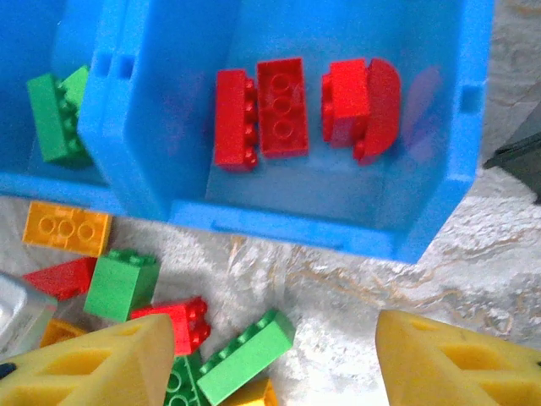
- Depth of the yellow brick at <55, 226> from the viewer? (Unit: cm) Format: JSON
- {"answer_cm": 24.0}
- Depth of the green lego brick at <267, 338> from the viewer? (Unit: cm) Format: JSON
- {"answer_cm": 20.2}
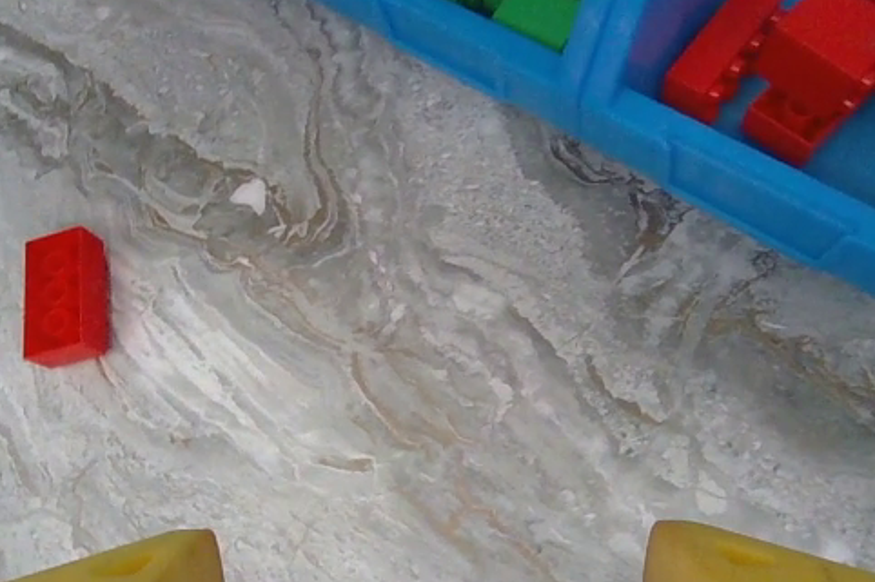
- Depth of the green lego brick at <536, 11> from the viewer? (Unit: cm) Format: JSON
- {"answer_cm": 32.9}
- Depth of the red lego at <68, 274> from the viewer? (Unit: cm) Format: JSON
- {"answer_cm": 34.5}
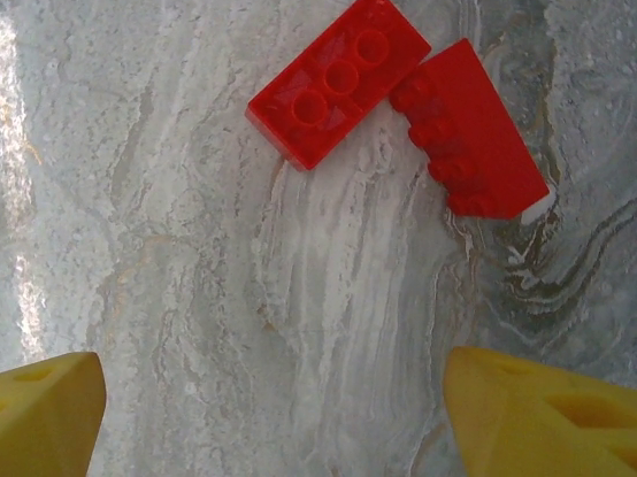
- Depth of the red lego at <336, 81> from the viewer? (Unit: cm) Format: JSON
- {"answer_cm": 15.9}
